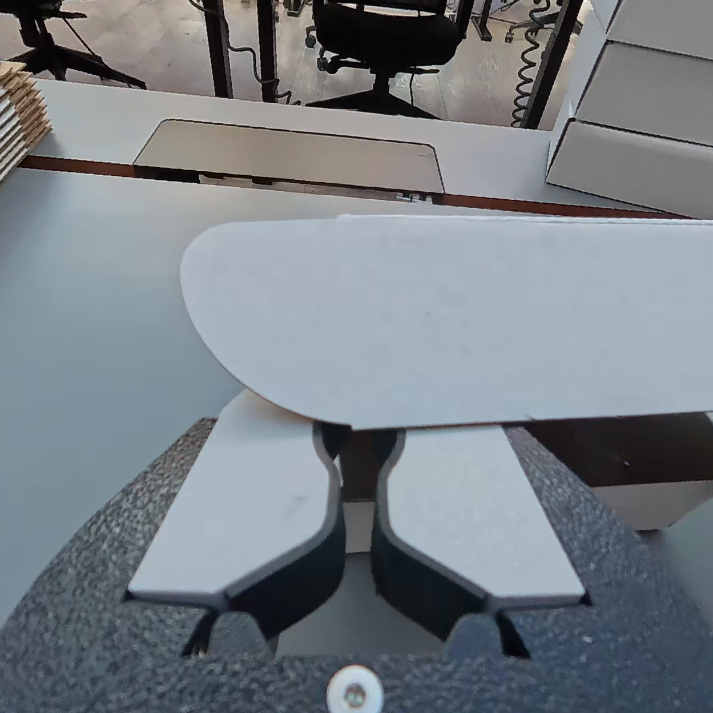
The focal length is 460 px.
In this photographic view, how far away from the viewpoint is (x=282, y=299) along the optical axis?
0.094 metres

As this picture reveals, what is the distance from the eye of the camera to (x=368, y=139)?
457 mm

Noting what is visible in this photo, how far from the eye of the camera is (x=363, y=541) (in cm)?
17.0

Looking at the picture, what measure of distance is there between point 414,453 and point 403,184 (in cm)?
35.7

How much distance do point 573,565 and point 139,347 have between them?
0.236 metres

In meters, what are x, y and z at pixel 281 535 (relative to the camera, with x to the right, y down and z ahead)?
(-0.011, 0.028, 0.069)

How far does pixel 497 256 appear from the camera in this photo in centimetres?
10.1

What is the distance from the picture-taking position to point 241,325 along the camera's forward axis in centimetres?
9.1

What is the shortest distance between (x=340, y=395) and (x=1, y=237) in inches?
12.54

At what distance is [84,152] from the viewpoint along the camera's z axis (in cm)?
38.5

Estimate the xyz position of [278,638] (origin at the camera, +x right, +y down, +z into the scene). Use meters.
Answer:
(-0.028, 0.101, 0.158)

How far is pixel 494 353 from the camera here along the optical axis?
0.093m

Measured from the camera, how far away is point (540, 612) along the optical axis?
0.059m

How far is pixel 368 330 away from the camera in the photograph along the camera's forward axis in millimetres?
93

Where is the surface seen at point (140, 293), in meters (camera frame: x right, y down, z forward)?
(-0.127, -0.036, 0.276)
